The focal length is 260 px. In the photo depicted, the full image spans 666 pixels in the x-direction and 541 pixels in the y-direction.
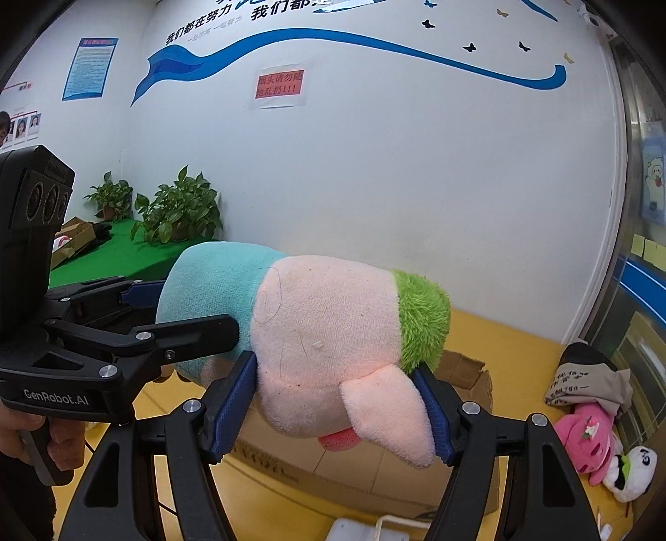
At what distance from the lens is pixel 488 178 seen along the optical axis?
25.70 inches

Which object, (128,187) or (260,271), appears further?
(128,187)

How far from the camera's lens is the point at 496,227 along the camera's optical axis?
0.70 meters

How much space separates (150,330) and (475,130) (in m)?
0.92

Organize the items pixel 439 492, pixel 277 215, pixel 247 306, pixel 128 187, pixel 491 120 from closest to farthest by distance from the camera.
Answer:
pixel 247 306
pixel 439 492
pixel 491 120
pixel 277 215
pixel 128 187

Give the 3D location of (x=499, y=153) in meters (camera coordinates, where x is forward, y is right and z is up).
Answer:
(0.603, 0.541, 0.433)

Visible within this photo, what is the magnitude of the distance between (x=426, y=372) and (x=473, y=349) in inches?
27.07

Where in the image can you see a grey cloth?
(591, 381)

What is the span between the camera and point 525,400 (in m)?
0.45

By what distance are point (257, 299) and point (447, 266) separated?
851mm

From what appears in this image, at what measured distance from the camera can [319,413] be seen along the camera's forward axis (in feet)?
0.28

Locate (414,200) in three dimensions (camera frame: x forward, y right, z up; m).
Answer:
(0.786, 0.281, 0.293)

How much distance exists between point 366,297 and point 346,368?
0.03m

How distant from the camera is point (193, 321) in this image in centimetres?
8.6

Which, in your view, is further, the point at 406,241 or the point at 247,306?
the point at 406,241

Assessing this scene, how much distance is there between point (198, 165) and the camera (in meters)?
1.09

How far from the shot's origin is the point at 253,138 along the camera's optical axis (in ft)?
3.03

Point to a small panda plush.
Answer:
(633, 468)

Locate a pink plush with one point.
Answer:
[587,433]

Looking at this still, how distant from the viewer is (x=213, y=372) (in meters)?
0.10
